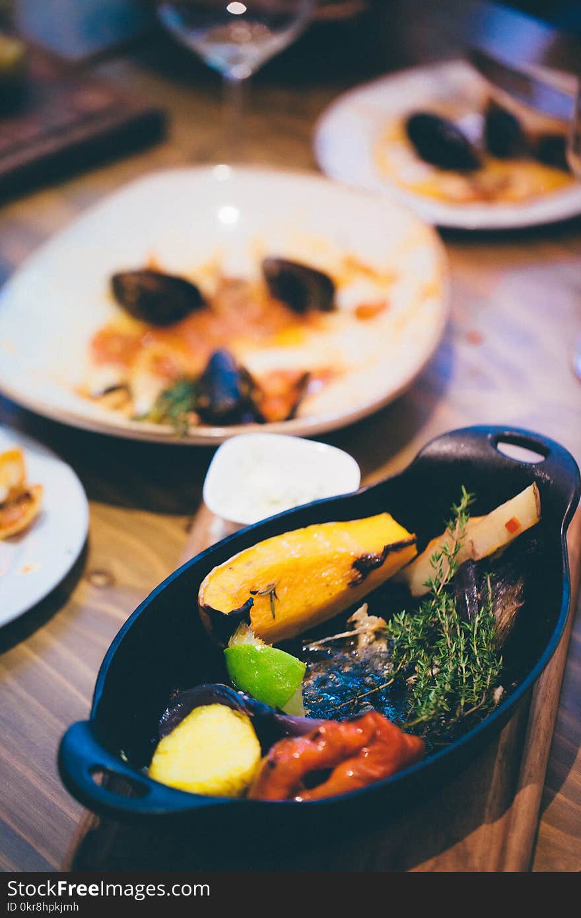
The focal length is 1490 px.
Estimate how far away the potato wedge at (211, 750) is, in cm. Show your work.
Endpoints: (151, 761), (261, 760)
Actual size: about 4.5 cm
Apparent size = sqrt((261 - 151)^2 + (761 - 760)^2) = 110 px
Distance from the camera = focal length * actual size / apparent size = 1490 * 4.5 / 110 = 61.0 cm
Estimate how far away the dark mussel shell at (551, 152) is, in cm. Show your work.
Endpoints: (552, 133), (552, 167)
Actual size: about 2.3 cm
Apparent size = 167 - 133 = 34 px
Distance from the camera = focal length * actual size / apparent size = 1490 * 2.3 / 34 = 100.8 cm
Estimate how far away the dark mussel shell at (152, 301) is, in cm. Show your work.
Endpoints: (110, 279), (206, 308)
Actual size: about 5.8 cm
Apparent size = sqrt((206 - 110)^2 + (308 - 279)^2) = 100 px
Distance from the camera = focal length * actual size / apparent size = 1490 * 5.8 / 100 = 86.4 cm
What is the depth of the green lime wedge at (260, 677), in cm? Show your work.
Endpoints: (224, 652), (300, 689)
Actual size: about 3.6 cm
Apparent size = sqrt((300 - 224)^2 + (689 - 652)^2) = 85 px
Distance from the camera = focal length * actual size / apparent size = 1490 * 3.6 / 85 = 63.1 cm
